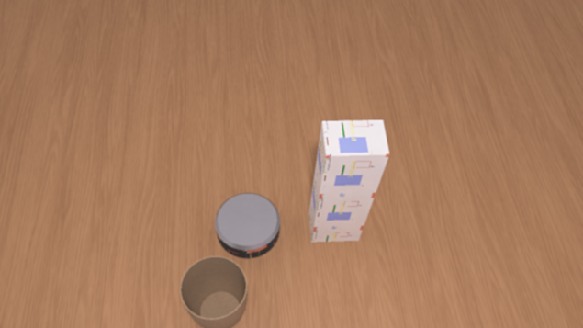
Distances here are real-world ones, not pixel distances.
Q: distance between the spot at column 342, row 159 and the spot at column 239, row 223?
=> 19.4 cm
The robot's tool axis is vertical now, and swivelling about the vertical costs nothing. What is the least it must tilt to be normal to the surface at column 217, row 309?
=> 0°
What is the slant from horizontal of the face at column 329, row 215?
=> 90°
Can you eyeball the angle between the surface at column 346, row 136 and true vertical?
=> 90°
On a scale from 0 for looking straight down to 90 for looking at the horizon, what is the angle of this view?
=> 35°
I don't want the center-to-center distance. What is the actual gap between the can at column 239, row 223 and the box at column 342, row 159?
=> 4.2 cm
